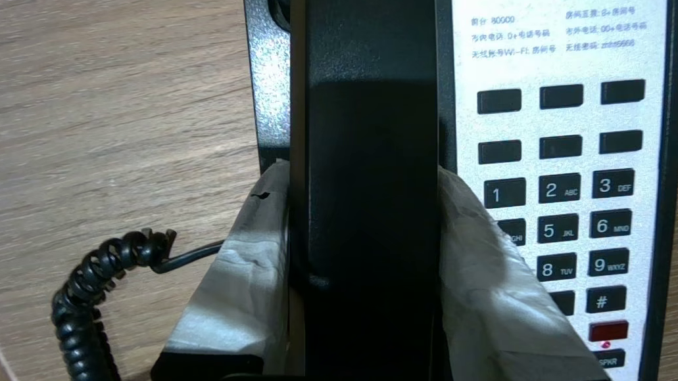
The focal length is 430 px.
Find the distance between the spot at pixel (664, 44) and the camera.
The depth is 6.2 inches.
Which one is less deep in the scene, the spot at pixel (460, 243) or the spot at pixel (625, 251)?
The spot at pixel (460, 243), it seems.
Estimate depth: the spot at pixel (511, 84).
Estimated at 6.1 inches.
